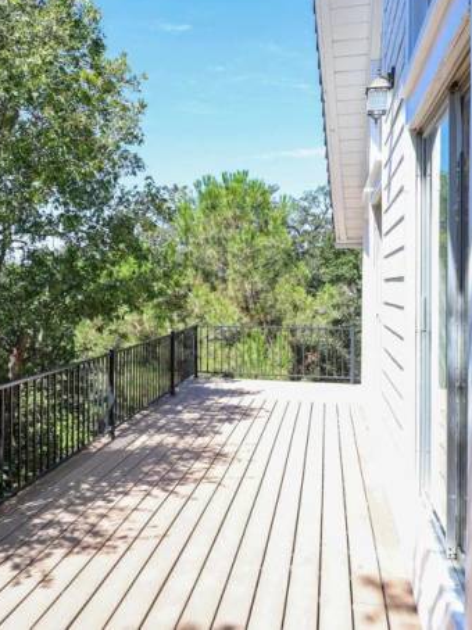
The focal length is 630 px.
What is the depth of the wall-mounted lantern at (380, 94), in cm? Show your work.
Edges: (378, 74), (378, 120)
Physical span ≈ 31.6 cm
Span in the image = 120 - 74 = 46 px
Depth = focal length · physical span / span in the image = 630 · 31.6 / 46 = 432.8 cm
